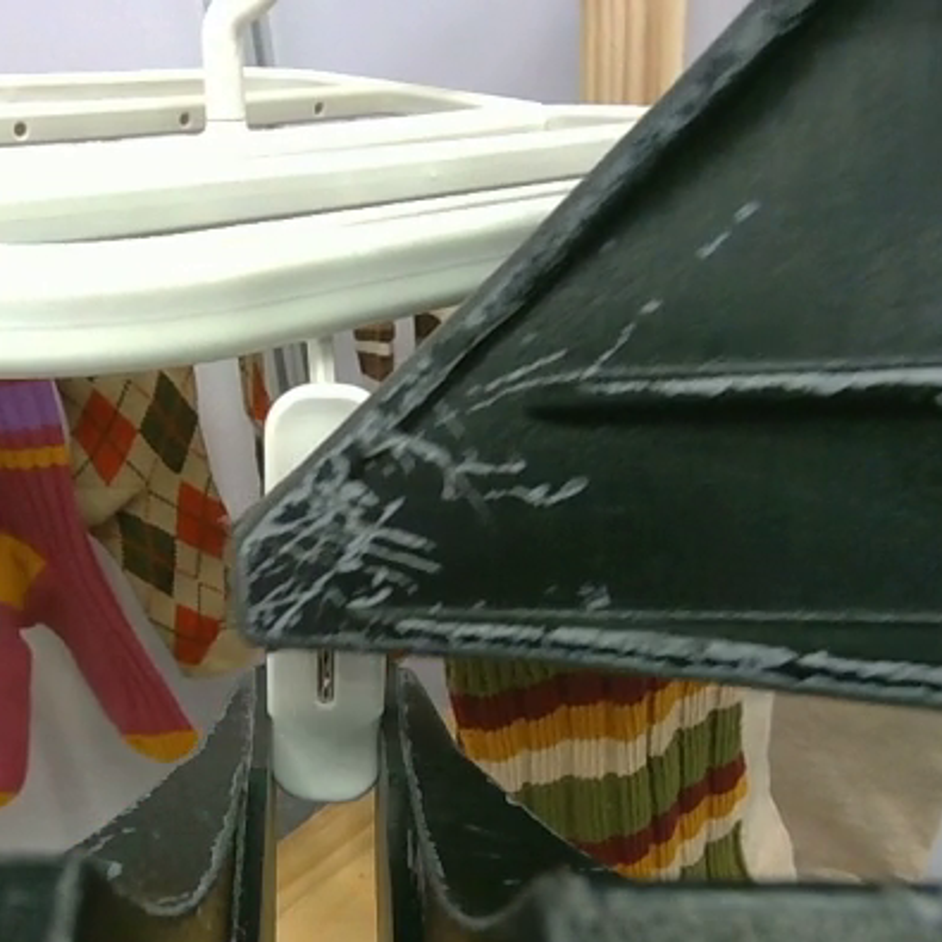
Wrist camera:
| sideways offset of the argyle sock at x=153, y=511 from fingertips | left: 0.108 metres |
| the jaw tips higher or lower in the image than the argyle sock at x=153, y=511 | lower |
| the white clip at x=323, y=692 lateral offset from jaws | left: 0.001 metres |
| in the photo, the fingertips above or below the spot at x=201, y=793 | above |
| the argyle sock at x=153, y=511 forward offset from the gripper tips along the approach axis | 0.291 metres |
